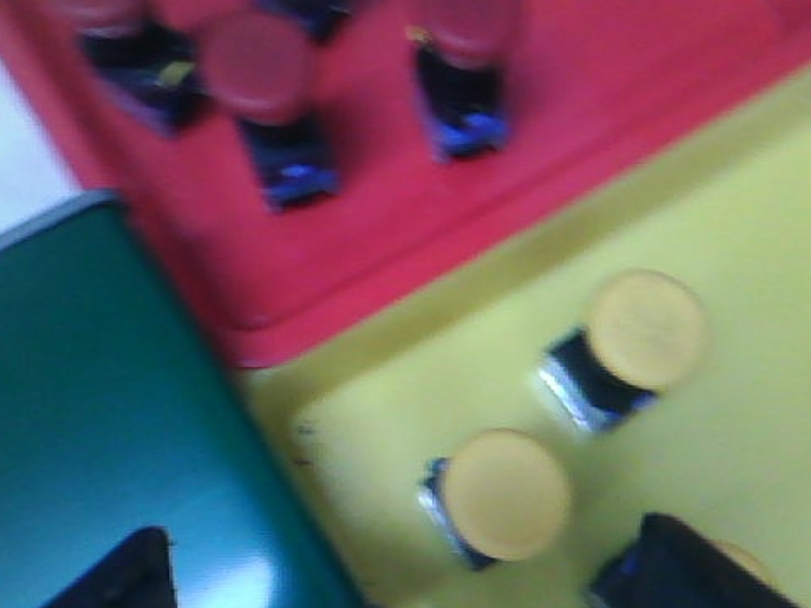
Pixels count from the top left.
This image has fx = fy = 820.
The vertical direction in the picture that takes the red button at pixel (470, 14) to the yellow button at pixel (503, 488) is down.
For the red button at pixel (470, 14) to get to the yellow tray at pixel (795, 211), it must be dragged across the image to the right.
Vertical direction of the yellow tray at pixel (795, 211) from the yellow button at pixel (503, 488) in the frame: up
Vertical direction in the photo, the yellow button at pixel (503, 488) to the red tray at pixel (627, 61): up.
from the camera's view, the red tray at pixel (627, 61) is, relative to the yellow button at pixel (503, 488), on the right.
Pushing the red tray at pixel (627, 61) to the yellow button at pixel (503, 488) moves it, in depth from the camera, closer
